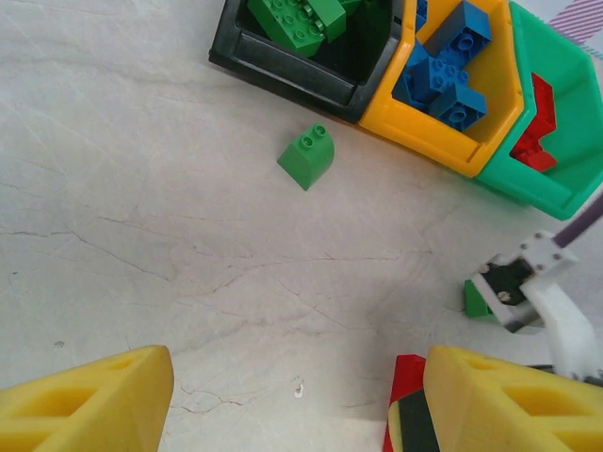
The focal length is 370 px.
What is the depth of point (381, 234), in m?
0.297
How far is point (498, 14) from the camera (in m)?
0.350
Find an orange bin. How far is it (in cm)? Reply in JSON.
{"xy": [436, 141], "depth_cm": 30.5}
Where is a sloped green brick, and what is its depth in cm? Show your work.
Location: (308, 155)
Opposite edges: (290, 175), (330, 135)
Apparent size = sqrt((330 - 290)**2 + (175 - 135)**2) = 57 px
Actual size ~ 4.1 cm
Distance = focal length * actual size / apparent size = 370 * 4.1 / 57 = 26.6 cm
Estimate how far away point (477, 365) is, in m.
0.078
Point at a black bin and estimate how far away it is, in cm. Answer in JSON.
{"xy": [282, 69], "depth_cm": 26.2}
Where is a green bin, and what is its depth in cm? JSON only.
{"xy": [539, 188], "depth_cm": 34.3}
